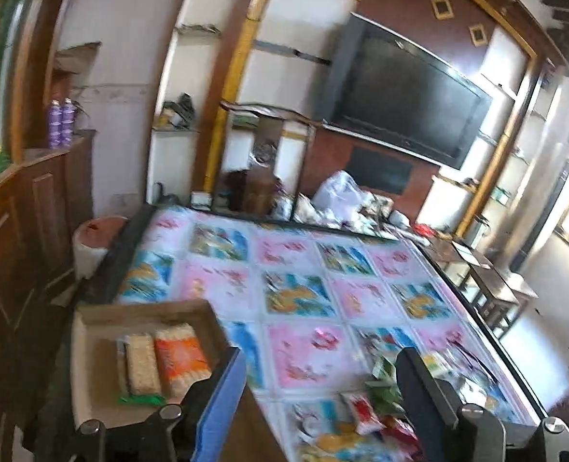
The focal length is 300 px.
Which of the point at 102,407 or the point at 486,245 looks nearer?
the point at 102,407

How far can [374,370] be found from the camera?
0.415 m

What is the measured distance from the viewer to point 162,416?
6.8 centimetres

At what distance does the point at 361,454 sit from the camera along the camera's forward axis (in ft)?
0.931

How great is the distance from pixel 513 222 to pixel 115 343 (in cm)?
330.1

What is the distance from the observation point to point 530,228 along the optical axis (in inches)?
86.32

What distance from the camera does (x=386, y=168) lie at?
6.311 ft

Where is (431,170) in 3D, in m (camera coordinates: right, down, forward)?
(1.092, -0.492, 2.023)

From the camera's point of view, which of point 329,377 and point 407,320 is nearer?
point 329,377

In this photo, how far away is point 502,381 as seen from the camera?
0.414m

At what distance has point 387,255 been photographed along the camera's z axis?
2.524ft

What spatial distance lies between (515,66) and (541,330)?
2536 millimetres

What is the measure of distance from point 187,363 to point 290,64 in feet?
5.193

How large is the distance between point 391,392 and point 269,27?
1.668 meters

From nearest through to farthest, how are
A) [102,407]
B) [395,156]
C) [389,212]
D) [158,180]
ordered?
[102,407]
[158,180]
[395,156]
[389,212]

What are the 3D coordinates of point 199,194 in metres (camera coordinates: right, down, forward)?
(-0.482, -0.214, 1.632)

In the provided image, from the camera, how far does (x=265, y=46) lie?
1.381m

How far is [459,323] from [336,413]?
0.399 metres

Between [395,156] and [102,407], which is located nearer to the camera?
[102,407]

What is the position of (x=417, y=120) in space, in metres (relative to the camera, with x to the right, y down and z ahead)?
(0.813, -0.731, 1.663)

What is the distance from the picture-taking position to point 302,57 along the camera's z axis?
146.1cm

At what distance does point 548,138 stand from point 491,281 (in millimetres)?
1907

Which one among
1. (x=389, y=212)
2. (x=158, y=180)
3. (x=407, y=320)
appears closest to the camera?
(x=407, y=320)
